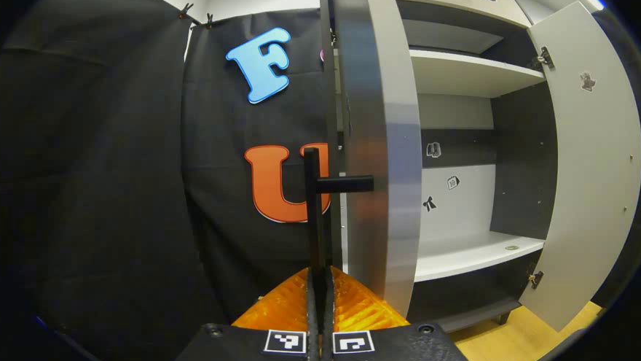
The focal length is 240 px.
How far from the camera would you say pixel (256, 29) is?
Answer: I'd say 588 millimeters.
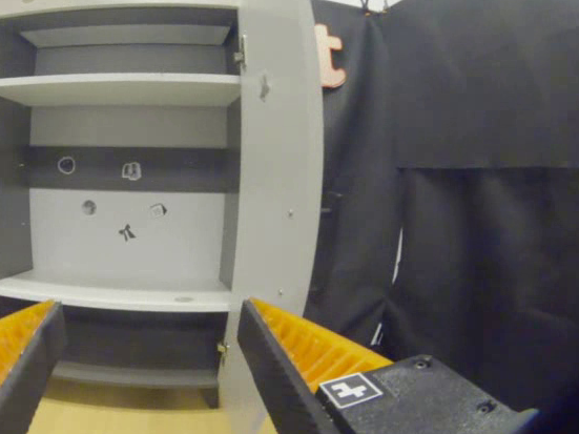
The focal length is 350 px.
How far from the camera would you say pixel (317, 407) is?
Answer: I'd say 83 millimeters.
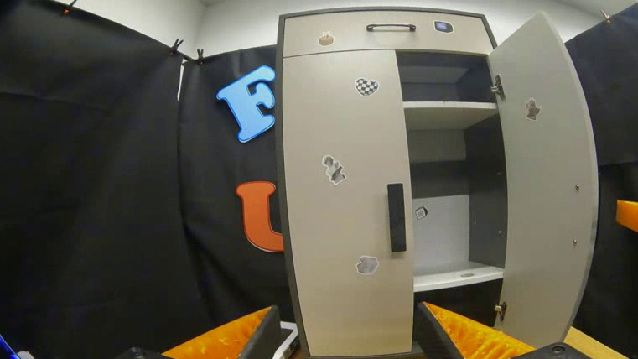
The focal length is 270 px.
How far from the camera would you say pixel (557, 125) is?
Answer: I'd say 304 millimeters.
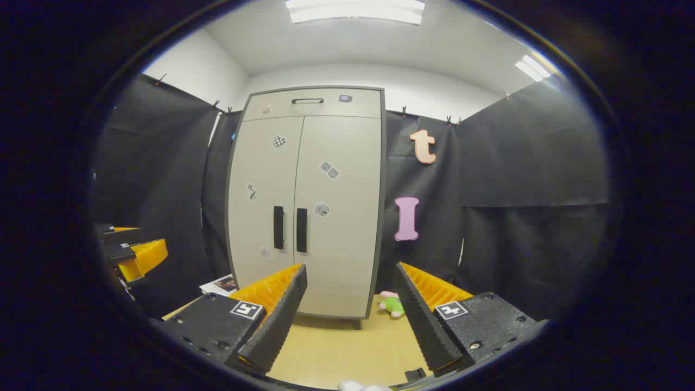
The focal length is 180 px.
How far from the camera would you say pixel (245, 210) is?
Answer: I'd say 500 millimeters.
